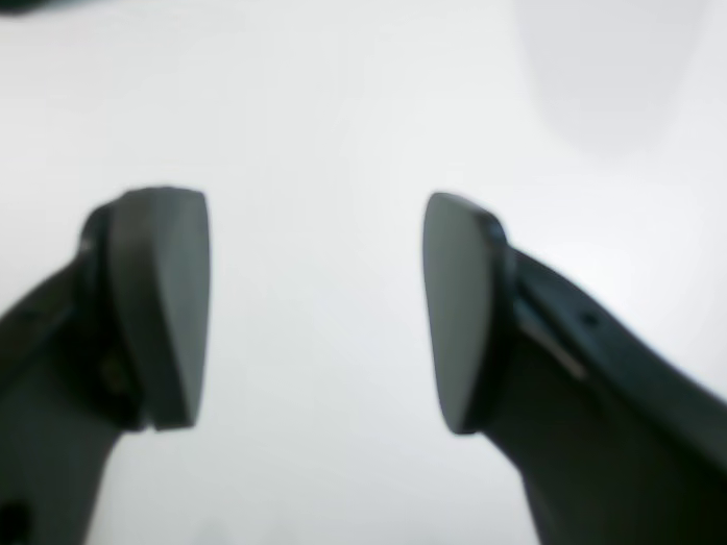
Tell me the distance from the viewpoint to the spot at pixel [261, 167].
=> It's 9.0 in away.
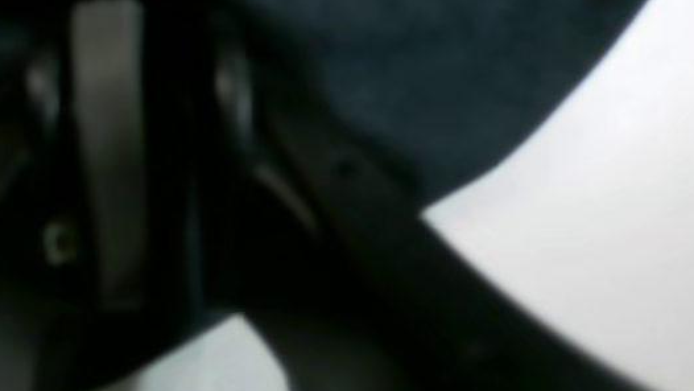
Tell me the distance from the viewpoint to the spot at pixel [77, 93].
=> It's 3.5 in away.
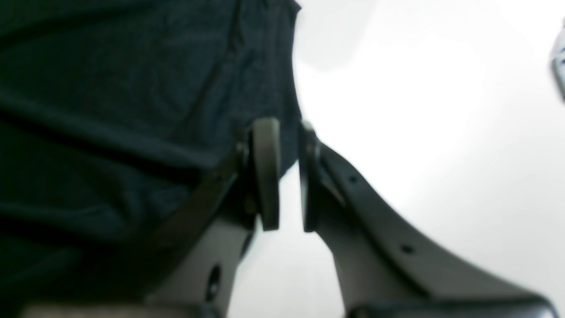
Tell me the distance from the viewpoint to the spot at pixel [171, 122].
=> It's 7.8 in away.
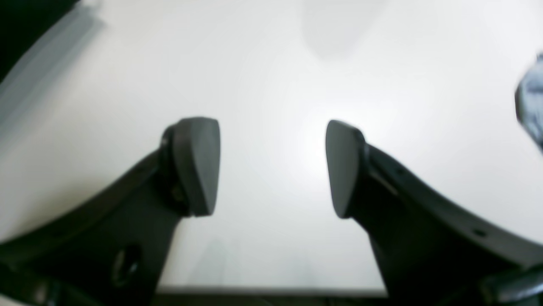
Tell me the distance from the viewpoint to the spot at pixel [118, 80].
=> It's 7.4 in away.
